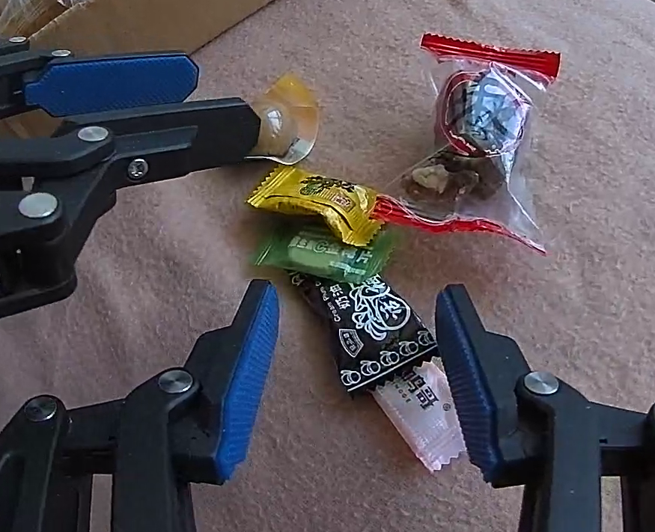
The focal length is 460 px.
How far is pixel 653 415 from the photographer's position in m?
0.067

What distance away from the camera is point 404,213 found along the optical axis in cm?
14.0

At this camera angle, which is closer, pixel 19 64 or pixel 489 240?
pixel 19 64

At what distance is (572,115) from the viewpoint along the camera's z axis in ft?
0.524

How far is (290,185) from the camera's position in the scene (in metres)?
0.159

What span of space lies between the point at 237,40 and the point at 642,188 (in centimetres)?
20.0

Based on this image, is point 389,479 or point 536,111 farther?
point 536,111

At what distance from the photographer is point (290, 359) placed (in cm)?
14.0

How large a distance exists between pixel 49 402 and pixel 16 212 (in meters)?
0.034

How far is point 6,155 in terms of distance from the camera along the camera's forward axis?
0.074 meters

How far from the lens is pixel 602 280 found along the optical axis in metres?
0.133

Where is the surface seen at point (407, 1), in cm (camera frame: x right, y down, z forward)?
(4.0, -13.3, 20.4)

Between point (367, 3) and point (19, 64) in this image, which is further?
point (367, 3)

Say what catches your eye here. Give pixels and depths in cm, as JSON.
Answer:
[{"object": "black sachet", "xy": [376, 327], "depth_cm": 13.2}, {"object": "green candy", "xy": [323, 256], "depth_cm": 14.4}, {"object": "pink-white sachet", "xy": [421, 417], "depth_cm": 12.2}]

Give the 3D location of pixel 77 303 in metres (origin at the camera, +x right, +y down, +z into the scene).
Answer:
(-0.095, 0.018, 0.158)

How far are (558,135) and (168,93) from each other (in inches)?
5.68

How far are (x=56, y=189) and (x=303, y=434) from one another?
93 mm

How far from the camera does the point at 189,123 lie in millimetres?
111
